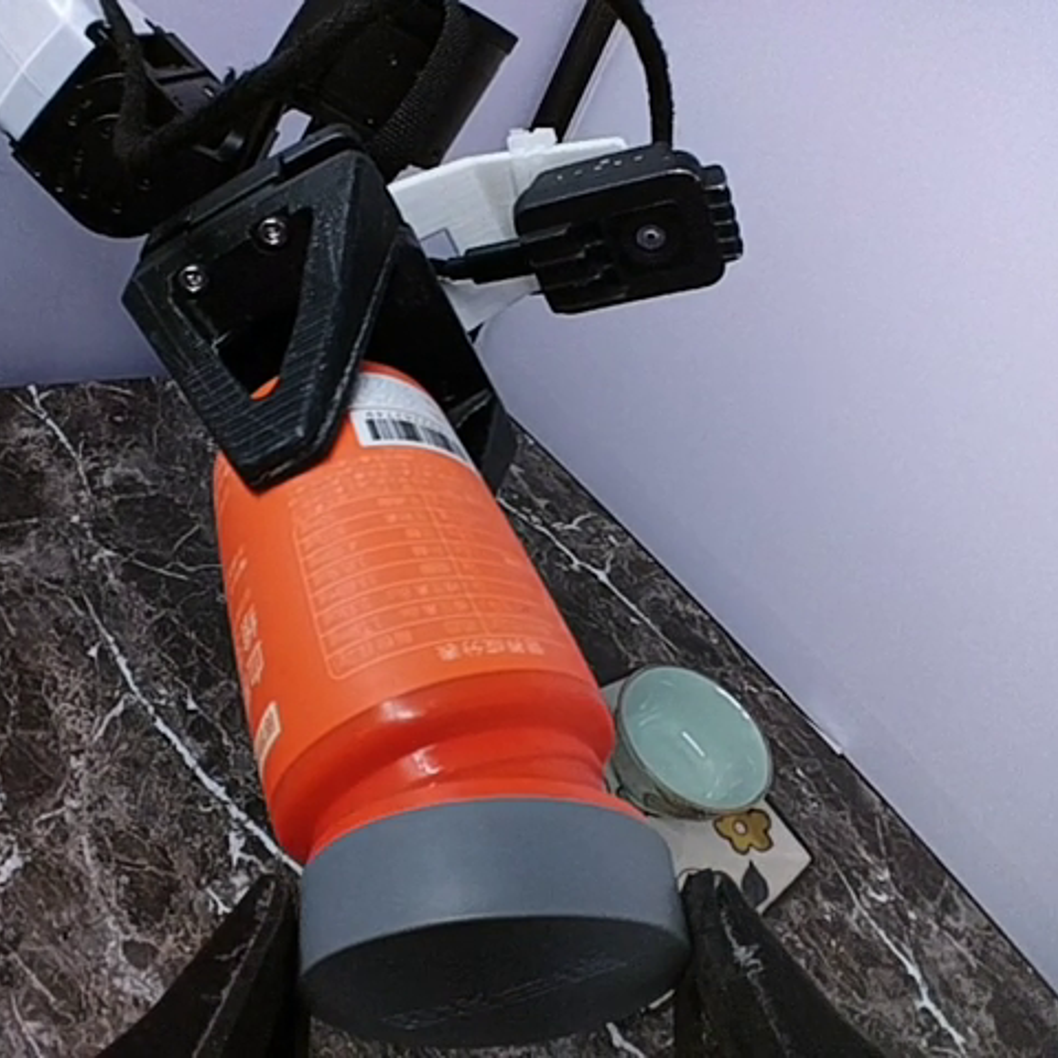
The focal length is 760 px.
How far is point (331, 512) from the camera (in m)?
0.112
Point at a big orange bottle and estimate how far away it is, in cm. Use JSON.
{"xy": [492, 902], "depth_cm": 7.1}
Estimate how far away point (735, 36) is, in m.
0.621
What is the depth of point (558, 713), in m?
0.095
